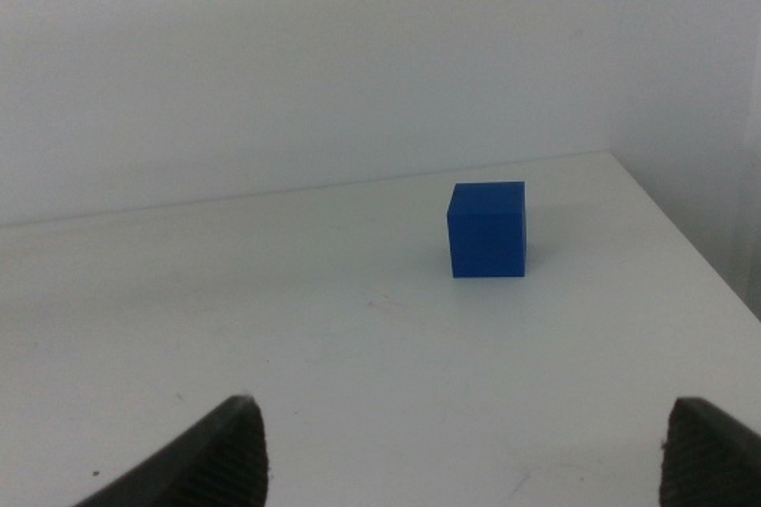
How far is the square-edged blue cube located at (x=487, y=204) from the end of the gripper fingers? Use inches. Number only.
12.9

